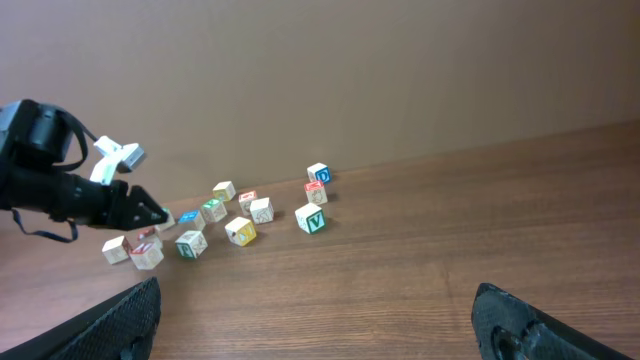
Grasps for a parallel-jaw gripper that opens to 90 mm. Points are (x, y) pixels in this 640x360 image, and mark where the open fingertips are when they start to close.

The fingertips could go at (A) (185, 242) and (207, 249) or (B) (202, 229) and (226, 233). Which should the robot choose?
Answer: A

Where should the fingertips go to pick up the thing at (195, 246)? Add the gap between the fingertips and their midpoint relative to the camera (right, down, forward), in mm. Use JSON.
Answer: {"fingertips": [[173, 257], [212, 237]], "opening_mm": 60, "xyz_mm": [-185, 102, 483]}

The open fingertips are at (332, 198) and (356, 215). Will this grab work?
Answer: No

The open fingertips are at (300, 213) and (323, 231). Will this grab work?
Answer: Yes

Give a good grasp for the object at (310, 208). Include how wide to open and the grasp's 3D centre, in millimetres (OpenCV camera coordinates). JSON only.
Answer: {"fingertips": [[289, 230], [325, 209]], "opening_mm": 62, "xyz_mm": [-13, 59, 470]}

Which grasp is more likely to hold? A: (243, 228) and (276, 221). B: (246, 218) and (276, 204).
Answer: B

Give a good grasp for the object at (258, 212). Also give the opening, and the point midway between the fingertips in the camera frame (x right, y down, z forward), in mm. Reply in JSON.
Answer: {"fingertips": [[248, 217], [279, 210]], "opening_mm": 53, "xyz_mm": [-85, 56, 521]}

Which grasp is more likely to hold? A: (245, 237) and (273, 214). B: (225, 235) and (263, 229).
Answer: B

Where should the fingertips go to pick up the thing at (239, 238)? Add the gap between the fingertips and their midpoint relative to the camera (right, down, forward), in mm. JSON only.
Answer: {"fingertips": [[223, 243], [261, 226]], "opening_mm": 58, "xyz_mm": [-109, 82, 479]}

